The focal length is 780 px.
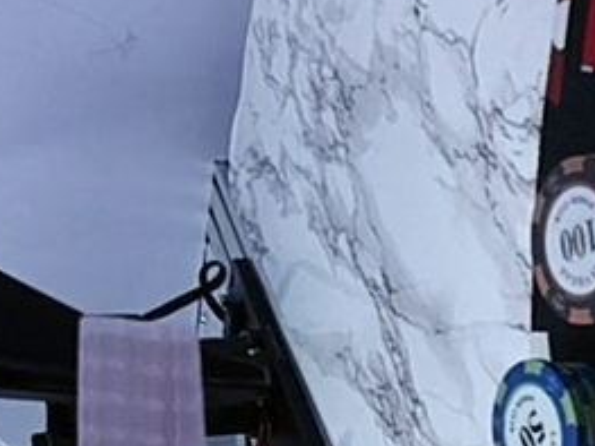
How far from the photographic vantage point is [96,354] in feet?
0.274

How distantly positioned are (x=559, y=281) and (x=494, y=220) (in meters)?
0.065

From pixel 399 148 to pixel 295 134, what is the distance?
5.48 inches

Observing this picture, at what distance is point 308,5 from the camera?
1.389ft

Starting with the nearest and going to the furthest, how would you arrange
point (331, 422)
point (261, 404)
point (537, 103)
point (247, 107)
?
1. point (537, 103)
2. point (331, 422)
3. point (261, 404)
4. point (247, 107)

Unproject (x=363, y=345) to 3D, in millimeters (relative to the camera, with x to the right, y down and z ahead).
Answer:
(30, 55, 352)

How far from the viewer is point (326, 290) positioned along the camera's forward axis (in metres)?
0.396

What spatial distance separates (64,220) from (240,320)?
0.718ft

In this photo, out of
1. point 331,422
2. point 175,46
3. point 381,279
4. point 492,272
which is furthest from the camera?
point 175,46

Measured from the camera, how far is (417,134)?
302 millimetres

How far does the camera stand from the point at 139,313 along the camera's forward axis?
73.5 centimetres

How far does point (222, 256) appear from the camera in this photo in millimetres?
629

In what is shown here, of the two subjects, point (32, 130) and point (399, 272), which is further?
point (32, 130)

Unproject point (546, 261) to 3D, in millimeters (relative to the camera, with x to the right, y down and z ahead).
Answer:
(63, 10, 190)

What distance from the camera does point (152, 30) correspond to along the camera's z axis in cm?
57.8

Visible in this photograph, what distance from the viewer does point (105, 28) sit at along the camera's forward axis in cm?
56.7

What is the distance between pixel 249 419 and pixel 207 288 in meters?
0.167

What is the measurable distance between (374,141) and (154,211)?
1.217 feet

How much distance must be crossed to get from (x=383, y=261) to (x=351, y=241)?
38mm

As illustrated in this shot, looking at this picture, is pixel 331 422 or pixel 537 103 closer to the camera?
pixel 537 103

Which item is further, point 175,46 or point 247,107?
point 175,46

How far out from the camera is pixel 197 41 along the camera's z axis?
59.2 cm

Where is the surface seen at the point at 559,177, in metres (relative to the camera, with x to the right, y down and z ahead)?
(0.064, -0.011, 0.185)
